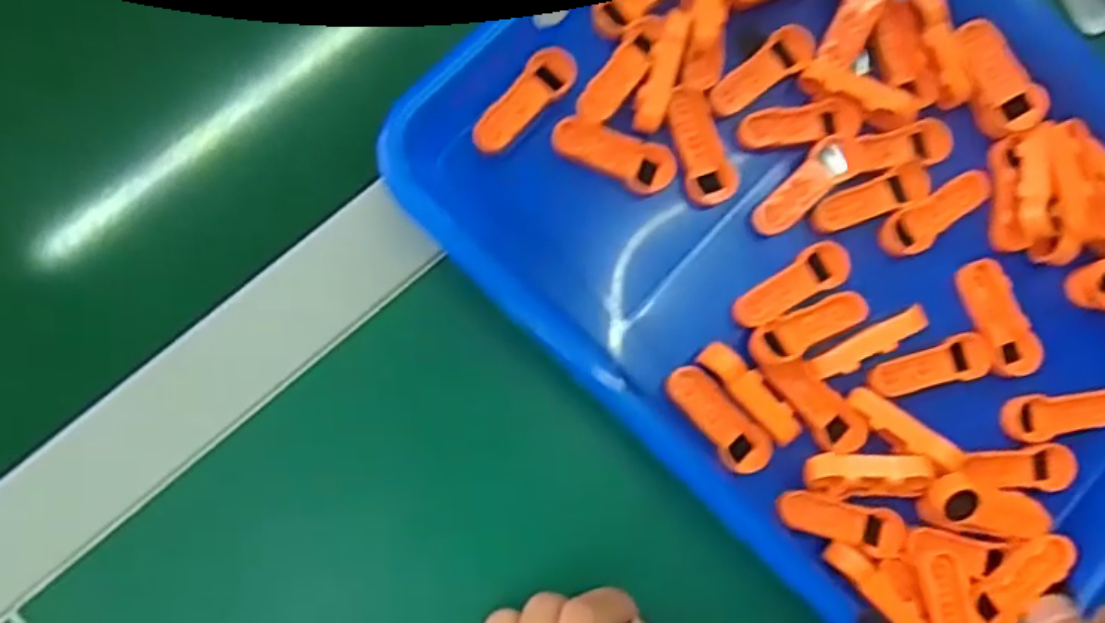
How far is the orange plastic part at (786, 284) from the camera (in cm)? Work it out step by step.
Edges: (731, 315), (848, 254)
Physical size ≈ 5.5 cm
Size in pixels = sqrt((848 - 731)^2 + (315 - 254)^2) = 132 px
Focal length ≈ 840 px
Distance = focal length * physical size / size in pixels = 840 * 5.5 / 132 = 35.0 cm
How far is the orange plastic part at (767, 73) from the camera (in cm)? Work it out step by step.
Edges: (710, 103), (812, 34)
Physical size ≈ 5.2 cm
Size in pixels = sqrt((812 - 710)^2 + (103 - 34)^2) = 123 px
Distance = focal length * physical size / size in pixels = 840 * 5.2 / 123 = 35.5 cm
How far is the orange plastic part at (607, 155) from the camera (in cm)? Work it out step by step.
Edges: (551, 135), (674, 177)
Physical size ≈ 5.3 cm
Size in pixels = sqrt((674 - 551)^2 + (177 - 135)^2) = 130 px
Distance = focal length * physical size / size in pixels = 840 * 5.3 / 130 = 34.2 cm
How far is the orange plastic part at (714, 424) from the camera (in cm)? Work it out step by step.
Edges: (671, 373), (764, 468)
Physical size ≈ 5.4 cm
Size in pixels = sqrt((764 - 671)^2 + (468 - 373)^2) = 133 px
Distance = focal length * physical size / size in pixels = 840 * 5.4 / 133 = 34.1 cm
